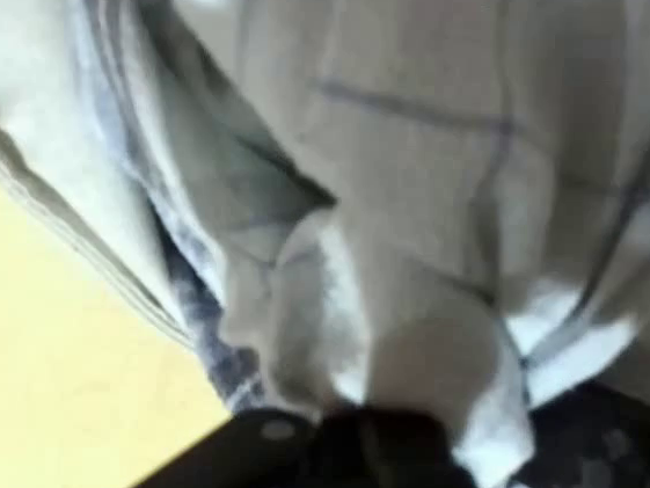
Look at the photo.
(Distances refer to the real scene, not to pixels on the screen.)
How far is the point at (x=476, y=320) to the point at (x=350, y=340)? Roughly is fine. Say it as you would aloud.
Two centimetres
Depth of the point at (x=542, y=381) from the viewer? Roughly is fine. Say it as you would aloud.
Fourteen centimetres
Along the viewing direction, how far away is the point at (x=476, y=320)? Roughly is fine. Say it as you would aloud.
Thirteen centimetres
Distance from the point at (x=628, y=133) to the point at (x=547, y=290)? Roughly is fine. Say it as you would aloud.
Three centimetres
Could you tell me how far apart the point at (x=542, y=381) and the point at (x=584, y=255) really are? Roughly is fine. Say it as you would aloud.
Two centimetres
